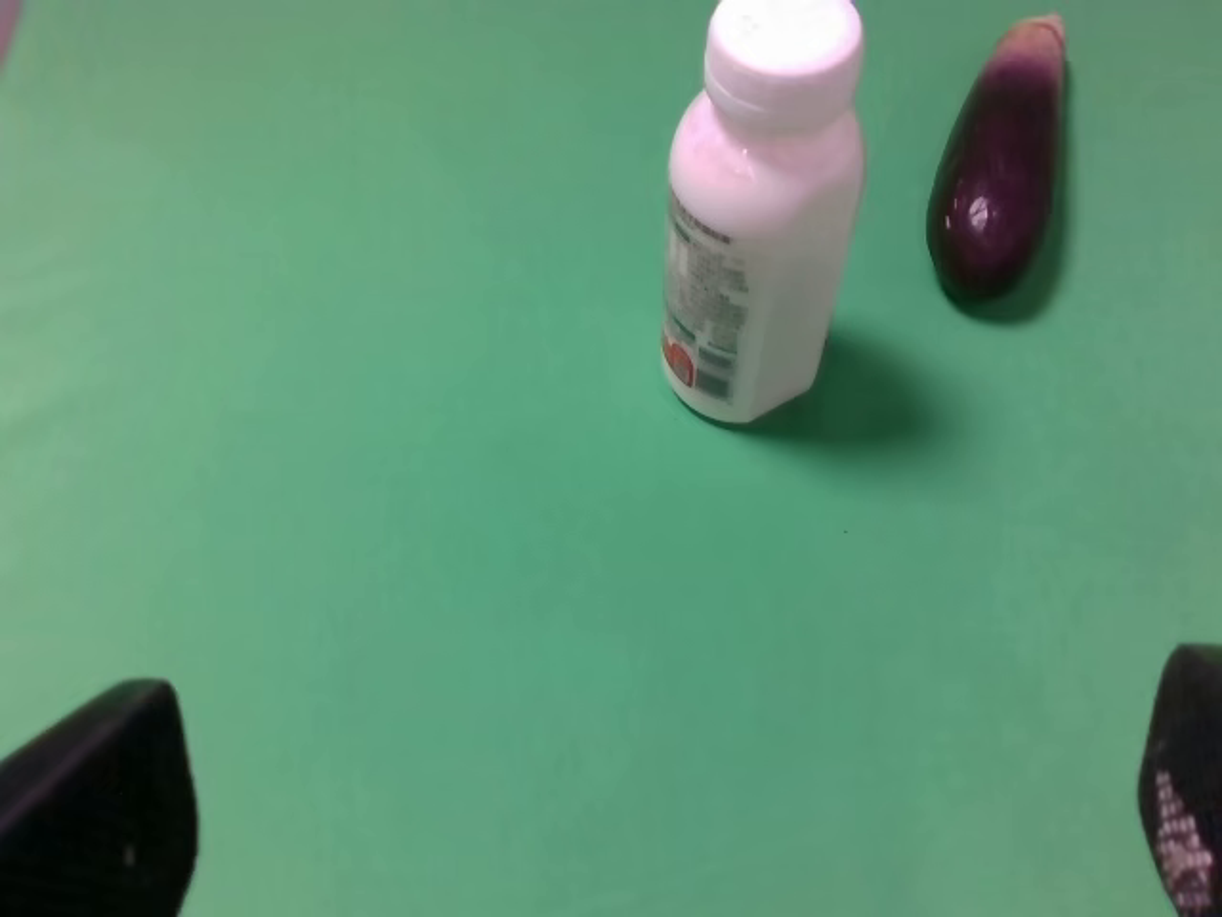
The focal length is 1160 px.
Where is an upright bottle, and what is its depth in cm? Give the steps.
Position in the image: (758, 228)
Edge pixels: (670, 206), (854, 214)
Apparent size = √((854 − 670)² + (214 − 206)²) = 184 px
Physical size ≈ 5.3 cm
Depth = focal length × physical size / apparent size = 1160 × 5.3 / 184 = 33.4 cm
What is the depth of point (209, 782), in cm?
35.0
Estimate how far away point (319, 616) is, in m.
0.38
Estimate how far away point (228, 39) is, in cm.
52.2
